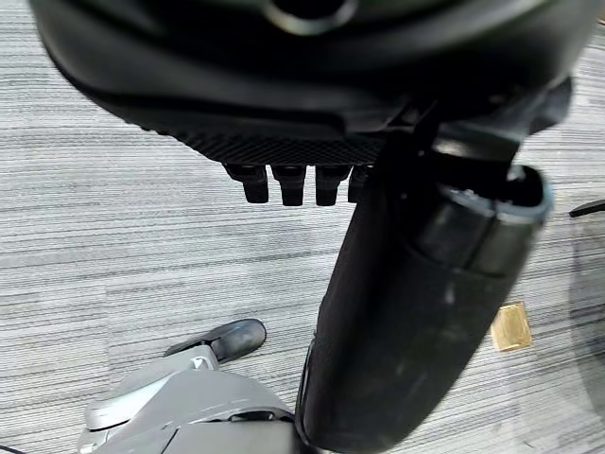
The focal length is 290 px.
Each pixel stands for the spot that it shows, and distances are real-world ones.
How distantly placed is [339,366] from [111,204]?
2.162ft

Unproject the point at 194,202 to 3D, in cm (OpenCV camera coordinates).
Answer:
(-26.0, -7.6, 60.4)

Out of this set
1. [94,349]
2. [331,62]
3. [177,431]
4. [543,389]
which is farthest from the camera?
[543,389]

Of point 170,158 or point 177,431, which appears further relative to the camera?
point 170,158

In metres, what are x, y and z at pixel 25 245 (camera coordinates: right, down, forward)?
(-0.545, 0.011, 0.528)

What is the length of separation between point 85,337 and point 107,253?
0.513 feet

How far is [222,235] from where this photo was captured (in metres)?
0.606

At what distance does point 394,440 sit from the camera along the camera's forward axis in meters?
0.076

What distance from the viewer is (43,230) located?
538mm

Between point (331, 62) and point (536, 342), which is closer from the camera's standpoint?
point (331, 62)

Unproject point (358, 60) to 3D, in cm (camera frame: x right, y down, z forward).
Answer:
(0.6, -2.8, 4.5)

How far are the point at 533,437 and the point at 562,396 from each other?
13.5 cm

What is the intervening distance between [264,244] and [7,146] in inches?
20.84

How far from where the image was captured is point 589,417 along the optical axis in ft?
2.425

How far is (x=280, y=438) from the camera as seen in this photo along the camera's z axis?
0.129m

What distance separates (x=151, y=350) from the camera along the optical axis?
54.6 cm

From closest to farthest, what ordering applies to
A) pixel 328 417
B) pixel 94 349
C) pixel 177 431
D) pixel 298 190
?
pixel 328 417 → pixel 177 431 → pixel 298 190 → pixel 94 349

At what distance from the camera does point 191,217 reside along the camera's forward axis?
0.598 meters

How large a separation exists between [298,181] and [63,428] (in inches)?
26.14

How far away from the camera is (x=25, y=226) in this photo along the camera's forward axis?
53.2 centimetres

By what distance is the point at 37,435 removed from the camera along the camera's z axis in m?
0.492

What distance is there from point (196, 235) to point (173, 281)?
0.100 metres

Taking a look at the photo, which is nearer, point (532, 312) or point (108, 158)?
point (108, 158)
